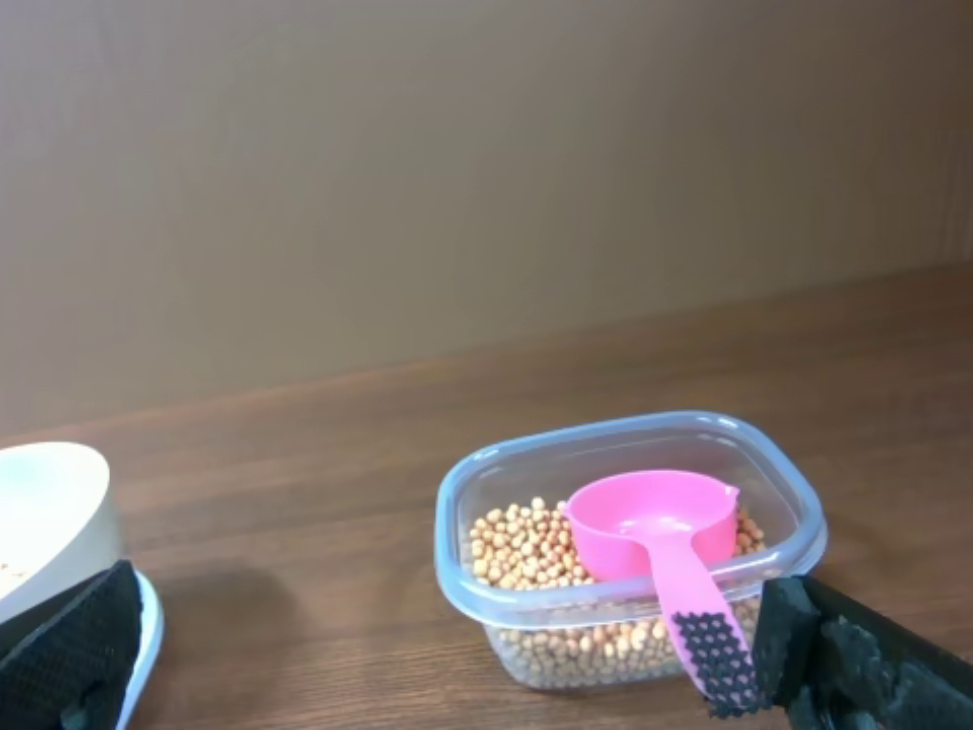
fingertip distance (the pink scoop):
9.8 inches.
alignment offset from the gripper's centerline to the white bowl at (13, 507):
10.2 inches to the left, 6.3 inches down.
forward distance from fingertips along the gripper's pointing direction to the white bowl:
9.2 inches.
